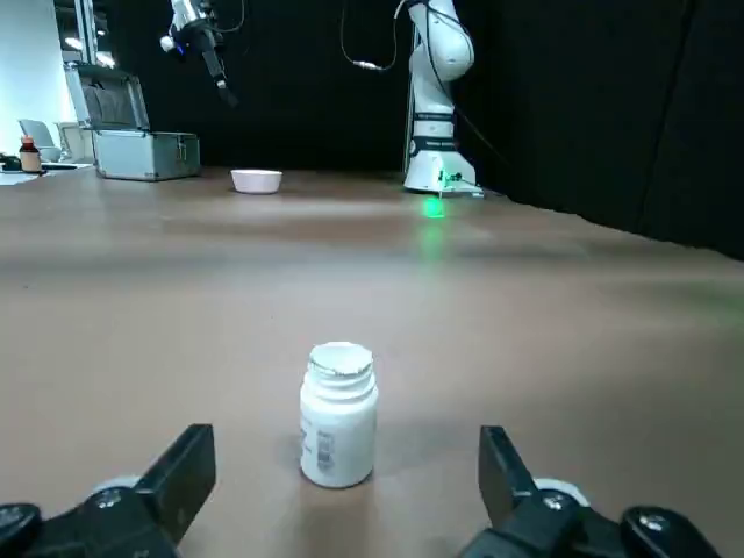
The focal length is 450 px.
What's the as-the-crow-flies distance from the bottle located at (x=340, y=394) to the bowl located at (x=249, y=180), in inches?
37.4 in.

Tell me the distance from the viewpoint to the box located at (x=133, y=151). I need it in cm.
114.7 cm.

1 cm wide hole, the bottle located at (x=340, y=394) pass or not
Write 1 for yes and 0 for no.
0

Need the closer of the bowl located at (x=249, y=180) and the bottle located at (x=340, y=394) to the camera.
The bottle.

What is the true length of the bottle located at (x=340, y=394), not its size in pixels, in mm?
61 mm.

